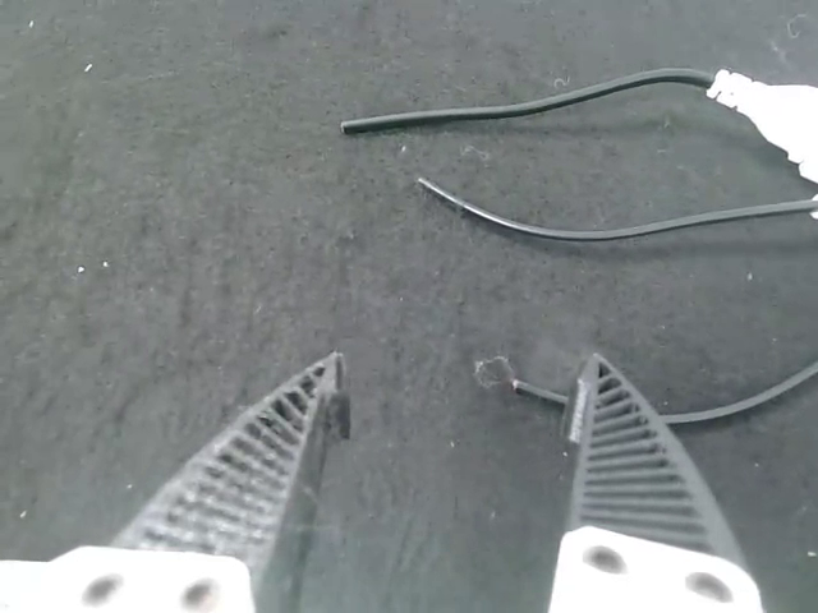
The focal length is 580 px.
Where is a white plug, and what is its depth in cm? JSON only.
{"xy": [773, 107], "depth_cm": 18.5}
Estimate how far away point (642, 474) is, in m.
0.095
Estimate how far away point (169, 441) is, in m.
0.177
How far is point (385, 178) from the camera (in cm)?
20.4
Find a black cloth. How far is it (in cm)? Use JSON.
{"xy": [193, 193], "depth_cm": 20.7}
